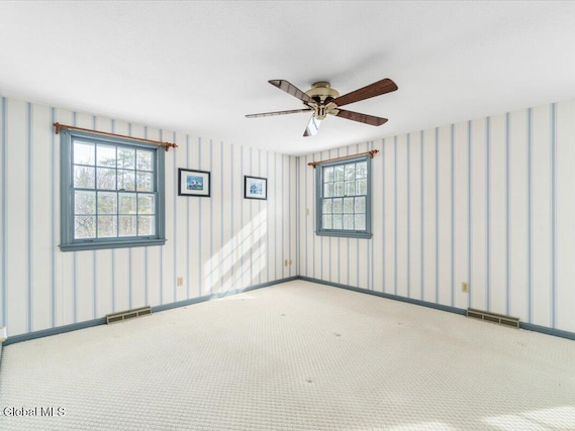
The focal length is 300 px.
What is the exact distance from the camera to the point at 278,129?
3.97 metres

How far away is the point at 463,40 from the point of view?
1996 millimetres

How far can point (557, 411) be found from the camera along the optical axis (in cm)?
189

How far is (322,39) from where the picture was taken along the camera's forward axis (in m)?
1.98

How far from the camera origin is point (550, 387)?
2153mm

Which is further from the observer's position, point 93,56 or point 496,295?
point 496,295

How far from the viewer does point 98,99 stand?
2925 mm

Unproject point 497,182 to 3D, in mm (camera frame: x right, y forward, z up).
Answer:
(2398, 3461, 379)

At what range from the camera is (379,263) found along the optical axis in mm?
4542

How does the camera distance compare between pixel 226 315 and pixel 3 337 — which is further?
pixel 226 315

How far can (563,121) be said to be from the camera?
3035 mm

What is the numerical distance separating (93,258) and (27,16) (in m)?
2.39

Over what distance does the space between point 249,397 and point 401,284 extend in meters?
2.95

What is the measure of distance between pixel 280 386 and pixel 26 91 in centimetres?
335

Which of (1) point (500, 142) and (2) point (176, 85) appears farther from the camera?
(1) point (500, 142)

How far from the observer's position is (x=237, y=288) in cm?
476

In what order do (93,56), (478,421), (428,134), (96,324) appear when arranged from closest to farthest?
(478,421) < (93,56) < (96,324) < (428,134)

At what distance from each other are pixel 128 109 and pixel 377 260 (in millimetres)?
3795

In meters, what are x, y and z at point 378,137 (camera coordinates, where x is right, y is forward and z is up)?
(1.33, 4.42, 1.13)

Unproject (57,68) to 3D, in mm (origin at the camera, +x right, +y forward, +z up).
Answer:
(-1789, 2339, 1145)

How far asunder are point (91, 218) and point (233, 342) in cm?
214

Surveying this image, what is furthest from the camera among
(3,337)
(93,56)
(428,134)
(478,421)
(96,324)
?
(428,134)

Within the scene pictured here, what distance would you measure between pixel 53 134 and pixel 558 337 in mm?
5538
